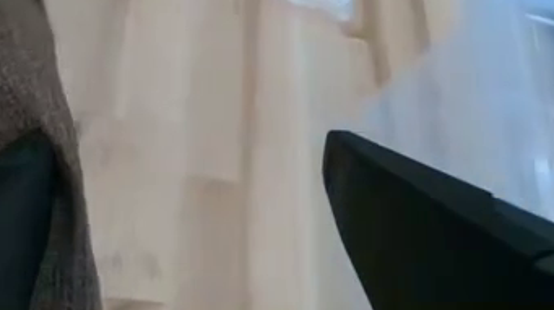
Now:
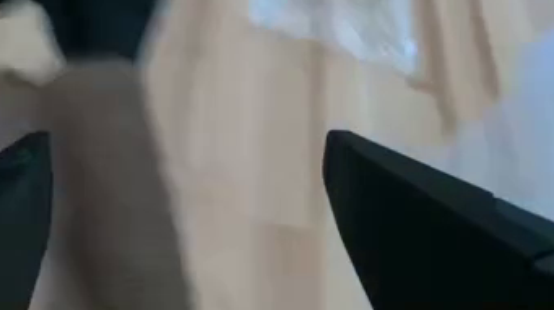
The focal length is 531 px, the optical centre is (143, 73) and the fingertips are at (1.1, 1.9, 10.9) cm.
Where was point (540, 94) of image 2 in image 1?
[479, 41]
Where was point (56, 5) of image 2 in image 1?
out of view
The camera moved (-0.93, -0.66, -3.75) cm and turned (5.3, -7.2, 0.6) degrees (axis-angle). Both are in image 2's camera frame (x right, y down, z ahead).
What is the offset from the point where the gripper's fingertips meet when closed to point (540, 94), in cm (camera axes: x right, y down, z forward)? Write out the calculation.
Match in image 1: (479, 41)
Lens distortion: small
Without the rotation = (479, 41) rotated by (-5.3, 7.2, -0.6) degrees = (580, 85)
Parallax in x = 580 - 540 = 40 px
Pixels from centre = 580 - 143 = 437 px
Depth = (focal length · move right - pixels from centre · move ahead) / parallax = (531 · (-0.93) - 437 · (-3.75)) / 40 = (-493.83 - (-1638.75)) / 40 = 1144.92 / 40 = 28.6 cm
Right of the camera ≈ 21.6 cm
Down from the camera ≈ 1.2 cm
Offset = (right, down, depth) - fingertips = (21.6, 1.2, 28.6) - (1.1, 1.9, 10.9) = (20.5, -0.7, 17.7) cm
Would closing now pinch that exact spot? no
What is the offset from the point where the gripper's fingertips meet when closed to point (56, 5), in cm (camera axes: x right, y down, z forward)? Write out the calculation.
Match in image 1: out of view, so can't triangulate
Depth ≈ 17.8 cm
Right of the camera = (x - centre x) · depth / focal length = (56 - 143) · 17.8 / 531 = -2.9 cm
Down from the camera = (y - centre y) · depth / focal length = (5 - 73) · 17.8 / 531 = -2.3 cm
Offset = (right, down, depth) - fingertips = (-2.9, -2.3, 17.8) - (1.1, 1.9, 10.9) = (-4.0, -4.2, 6.9) cm
Would closing now pinch that exact spot? no
